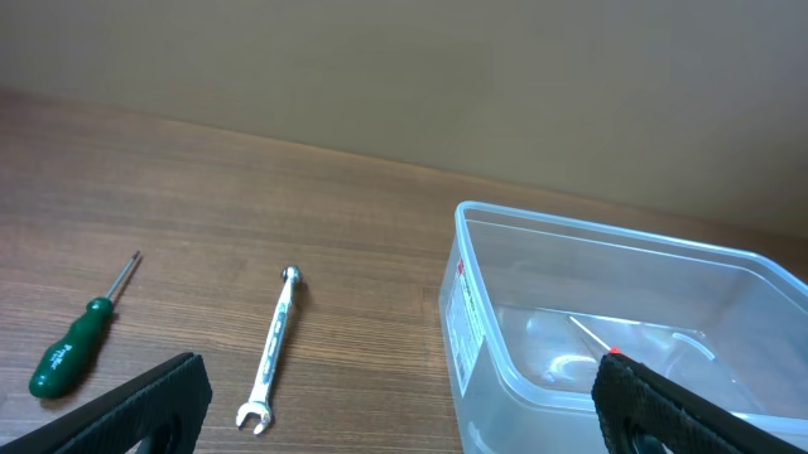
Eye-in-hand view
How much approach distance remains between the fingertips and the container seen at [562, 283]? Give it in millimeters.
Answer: 245 mm
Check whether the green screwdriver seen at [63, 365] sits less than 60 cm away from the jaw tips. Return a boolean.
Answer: True
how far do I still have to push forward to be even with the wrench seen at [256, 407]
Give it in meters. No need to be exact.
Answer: 0.10 m
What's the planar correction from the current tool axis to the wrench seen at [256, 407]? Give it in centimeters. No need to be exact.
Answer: Left 9 cm / down 13 cm
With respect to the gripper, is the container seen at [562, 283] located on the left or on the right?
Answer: Right
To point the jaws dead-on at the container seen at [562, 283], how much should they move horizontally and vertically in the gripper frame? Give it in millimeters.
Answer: Right 144 mm / down 139 mm
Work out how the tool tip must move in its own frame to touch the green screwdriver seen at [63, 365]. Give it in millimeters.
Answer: Left 199 mm / down 104 mm / forward 106 mm
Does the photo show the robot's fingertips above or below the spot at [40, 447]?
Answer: Above
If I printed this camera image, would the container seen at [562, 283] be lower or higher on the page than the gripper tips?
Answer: Higher
